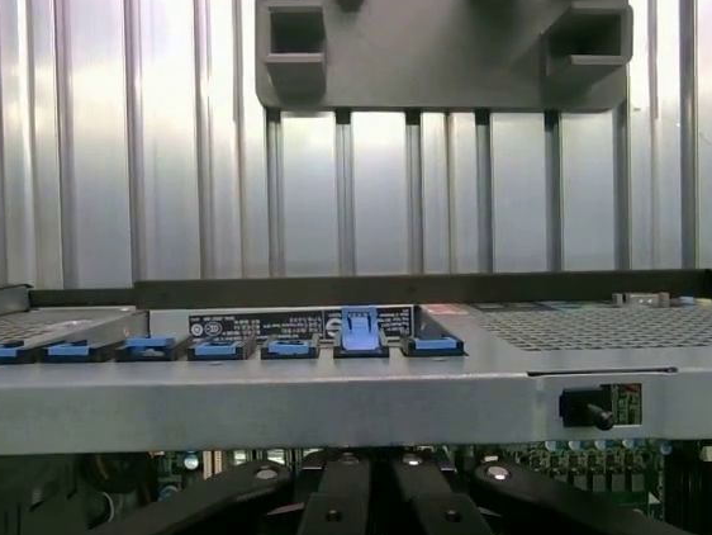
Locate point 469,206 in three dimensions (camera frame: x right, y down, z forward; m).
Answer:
(0.065, -0.035, 0.285)

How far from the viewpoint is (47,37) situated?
278mm

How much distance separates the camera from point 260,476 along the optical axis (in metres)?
0.10

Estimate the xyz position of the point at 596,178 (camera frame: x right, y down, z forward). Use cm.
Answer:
(13.8, -5.1, 28.7)

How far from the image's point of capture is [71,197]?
28.0 cm

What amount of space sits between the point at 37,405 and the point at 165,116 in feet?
0.68

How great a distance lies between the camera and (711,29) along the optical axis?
0.29 metres

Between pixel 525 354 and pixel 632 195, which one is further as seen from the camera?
pixel 632 195

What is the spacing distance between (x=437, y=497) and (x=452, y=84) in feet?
0.79

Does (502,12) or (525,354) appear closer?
(525,354)

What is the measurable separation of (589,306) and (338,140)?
0.522ft

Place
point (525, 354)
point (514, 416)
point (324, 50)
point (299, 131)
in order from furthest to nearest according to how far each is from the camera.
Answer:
1. point (299, 131)
2. point (324, 50)
3. point (525, 354)
4. point (514, 416)

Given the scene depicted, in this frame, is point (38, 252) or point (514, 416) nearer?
point (514, 416)

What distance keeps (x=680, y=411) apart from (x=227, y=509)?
0.10m

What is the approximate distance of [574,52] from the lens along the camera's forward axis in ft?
0.87

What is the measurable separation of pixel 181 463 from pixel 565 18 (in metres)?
0.30

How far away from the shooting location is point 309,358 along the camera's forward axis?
137mm

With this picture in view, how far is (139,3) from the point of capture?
279mm

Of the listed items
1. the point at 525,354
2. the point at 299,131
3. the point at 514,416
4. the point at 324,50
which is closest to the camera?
the point at 514,416

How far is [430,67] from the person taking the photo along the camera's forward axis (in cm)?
27.9

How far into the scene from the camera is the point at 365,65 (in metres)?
0.28

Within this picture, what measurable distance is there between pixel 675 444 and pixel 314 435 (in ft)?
0.80

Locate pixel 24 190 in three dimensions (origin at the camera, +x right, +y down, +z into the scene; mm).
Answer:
(-189, -44, 279)
